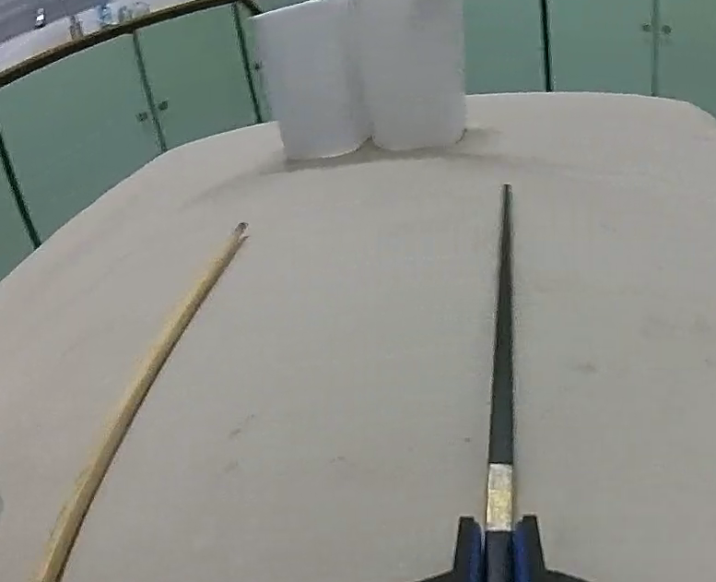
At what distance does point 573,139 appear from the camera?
0.37m

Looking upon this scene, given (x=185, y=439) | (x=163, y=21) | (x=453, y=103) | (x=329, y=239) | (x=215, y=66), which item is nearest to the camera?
(x=185, y=439)

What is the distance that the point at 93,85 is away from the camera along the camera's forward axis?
58.62 inches

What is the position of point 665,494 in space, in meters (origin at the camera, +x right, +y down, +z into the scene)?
(0.075, 0.049, 0.118)

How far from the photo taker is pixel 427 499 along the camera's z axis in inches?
5.40

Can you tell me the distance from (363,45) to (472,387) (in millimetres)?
295

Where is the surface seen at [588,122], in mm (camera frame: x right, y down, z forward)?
(170, -138, 404)

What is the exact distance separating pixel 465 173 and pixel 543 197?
0.216ft

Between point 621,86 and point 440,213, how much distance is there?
1.69 metres

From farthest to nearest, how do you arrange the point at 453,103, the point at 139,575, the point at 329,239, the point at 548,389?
1. the point at 453,103
2. the point at 329,239
3. the point at 548,389
4. the point at 139,575

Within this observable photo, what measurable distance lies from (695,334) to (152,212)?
15.26 inches

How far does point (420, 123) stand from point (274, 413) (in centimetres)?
27.9

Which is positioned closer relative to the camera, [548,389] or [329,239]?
[548,389]

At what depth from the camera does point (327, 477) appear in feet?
0.50

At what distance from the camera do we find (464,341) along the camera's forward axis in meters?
0.19

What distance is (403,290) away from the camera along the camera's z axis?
0.23 m

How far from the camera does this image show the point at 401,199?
31.9 centimetres

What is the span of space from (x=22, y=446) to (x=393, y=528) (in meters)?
0.17

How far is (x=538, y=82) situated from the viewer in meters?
1.82

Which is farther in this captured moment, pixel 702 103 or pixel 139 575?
pixel 702 103

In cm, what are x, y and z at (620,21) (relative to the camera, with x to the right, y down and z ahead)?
(76.2, -90.5, 153.2)

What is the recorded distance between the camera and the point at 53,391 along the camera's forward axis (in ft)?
0.77

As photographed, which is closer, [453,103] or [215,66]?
[453,103]
